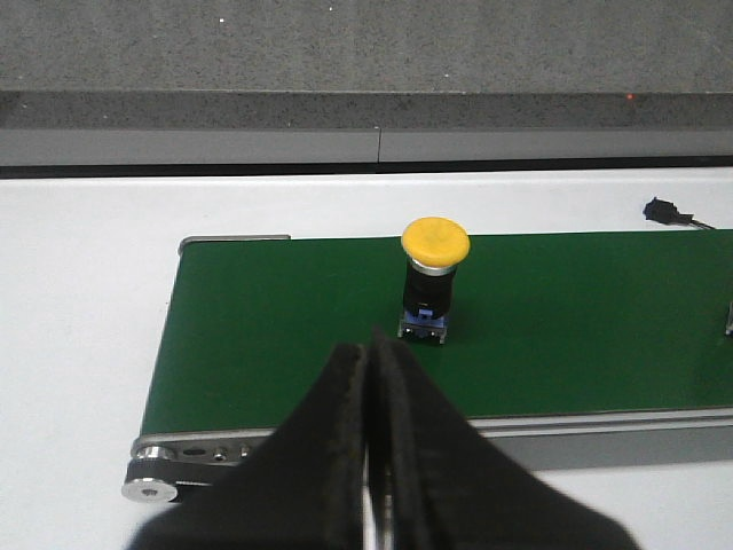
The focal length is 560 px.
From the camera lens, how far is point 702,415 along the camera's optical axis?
32.9 centimetres

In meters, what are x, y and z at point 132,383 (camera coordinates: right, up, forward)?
(-0.166, -0.094, 0.398)

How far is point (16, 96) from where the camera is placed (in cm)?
49.9

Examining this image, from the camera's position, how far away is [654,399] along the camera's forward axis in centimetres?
32.9

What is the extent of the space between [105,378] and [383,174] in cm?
32.2

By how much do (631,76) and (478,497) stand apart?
58.2 centimetres

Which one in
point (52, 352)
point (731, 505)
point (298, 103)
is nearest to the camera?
point (731, 505)

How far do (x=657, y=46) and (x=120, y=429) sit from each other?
2.041 ft

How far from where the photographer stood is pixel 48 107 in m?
0.510

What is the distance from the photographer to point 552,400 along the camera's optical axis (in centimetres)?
32.5

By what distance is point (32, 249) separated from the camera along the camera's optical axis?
0.487m

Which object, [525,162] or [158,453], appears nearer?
[158,453]

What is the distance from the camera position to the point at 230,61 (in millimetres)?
549

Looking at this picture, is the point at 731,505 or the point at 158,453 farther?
the point at 731,505

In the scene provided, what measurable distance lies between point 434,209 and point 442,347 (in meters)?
0.226

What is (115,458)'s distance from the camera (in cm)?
36.1

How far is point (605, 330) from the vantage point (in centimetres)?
36.3

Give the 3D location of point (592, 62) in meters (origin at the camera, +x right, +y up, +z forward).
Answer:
(0.227, 0.189, 0.571)

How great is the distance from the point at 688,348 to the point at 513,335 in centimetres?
10.9

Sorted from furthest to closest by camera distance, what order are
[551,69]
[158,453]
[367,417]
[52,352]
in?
[551,69]
[52,352]
[158,453]
[367,417]

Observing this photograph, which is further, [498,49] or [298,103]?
[498,49]

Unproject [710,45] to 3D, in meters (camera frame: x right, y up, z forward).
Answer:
(0.372, 0.221, 0.613)

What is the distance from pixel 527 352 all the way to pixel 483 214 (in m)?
0.219
